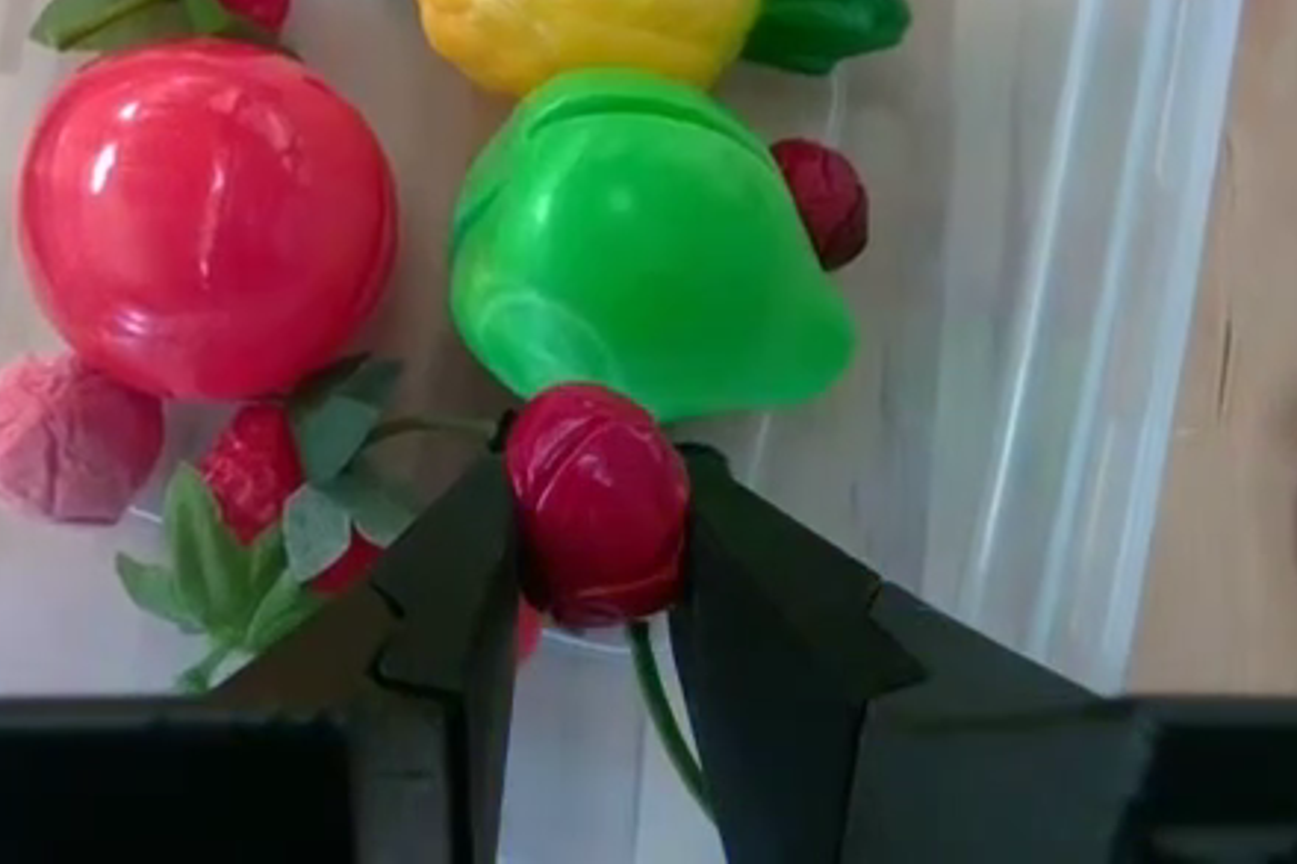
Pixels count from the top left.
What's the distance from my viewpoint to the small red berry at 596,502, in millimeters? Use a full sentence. The camera sees the small red berry at 596,502 at a depth of 89 mm.
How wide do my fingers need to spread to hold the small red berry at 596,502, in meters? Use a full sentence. The small red berry at 596,502 has a width of 0.017 m.
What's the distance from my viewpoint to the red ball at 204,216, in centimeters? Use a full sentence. Seen from the camera, the red ball at 204,216 lies at a depth of 12.9 cm.
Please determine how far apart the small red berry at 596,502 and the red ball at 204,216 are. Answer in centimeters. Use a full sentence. The small red berry at 596,502 and the red ball at 204,216 sit about 7.1 cm from each other.
